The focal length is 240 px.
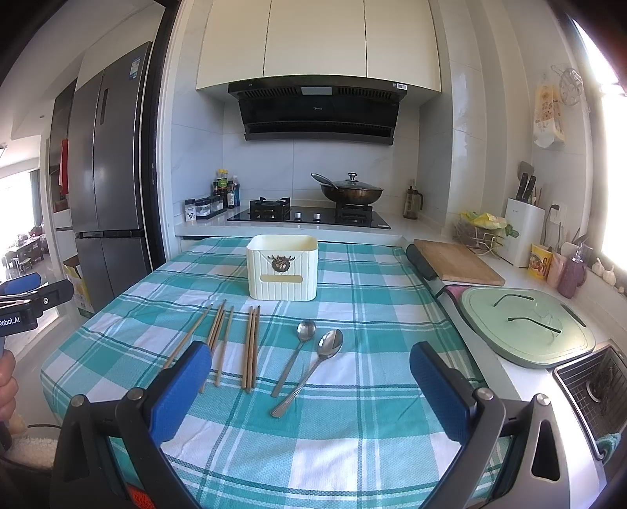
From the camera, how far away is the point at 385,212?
1.443 metres

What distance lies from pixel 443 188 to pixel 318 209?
0.713 meters

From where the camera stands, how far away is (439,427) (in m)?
0.245

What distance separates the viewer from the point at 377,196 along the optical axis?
3.646 ft

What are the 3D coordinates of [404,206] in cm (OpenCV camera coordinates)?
(60.7, -41.1, 141.4)

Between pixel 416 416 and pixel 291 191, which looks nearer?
pixel 416 416

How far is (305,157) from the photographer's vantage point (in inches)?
53.95

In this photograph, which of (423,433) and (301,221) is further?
(301,221)

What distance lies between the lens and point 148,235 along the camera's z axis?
0.967 meters

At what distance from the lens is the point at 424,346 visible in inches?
4.00

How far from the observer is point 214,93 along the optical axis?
3.315ft

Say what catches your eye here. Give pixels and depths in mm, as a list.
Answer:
- teal checked tablecloth (352, 450): 230 mm

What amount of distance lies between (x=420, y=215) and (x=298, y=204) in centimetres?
75.7

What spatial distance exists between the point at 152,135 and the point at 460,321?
126.6 centimetres

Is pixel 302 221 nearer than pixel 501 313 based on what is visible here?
No

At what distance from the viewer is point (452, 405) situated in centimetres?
6.7

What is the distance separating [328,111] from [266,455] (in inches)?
55.39

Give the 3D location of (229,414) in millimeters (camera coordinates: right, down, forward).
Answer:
(-109, 195, 272)
